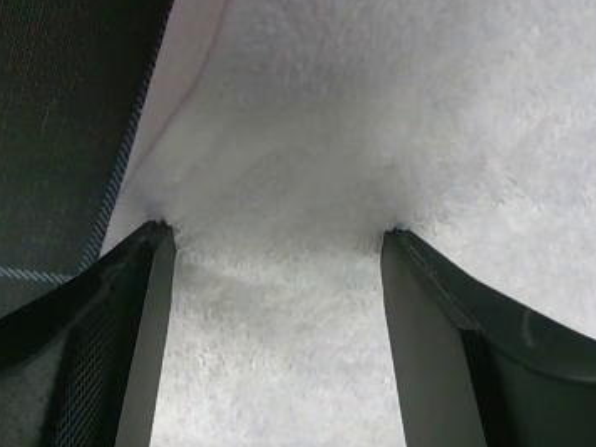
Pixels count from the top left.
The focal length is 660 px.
In the real scene, point column 389, row 270 and point column 409, row 424 are separated by 3.2 cm, point to point.
Out of point column 476, row 186 and point column 308, row 87, closest to the camera is point column 308, row 87.
Point column 218, row 89 appears at a camera distance of 12.8 cm.
Depth comparison of point column 427, row 196 and point column 409, row 424: the farther is point column 427, row 196.
The distance between the lens and point column 52, row 168 is 14.5 cm.
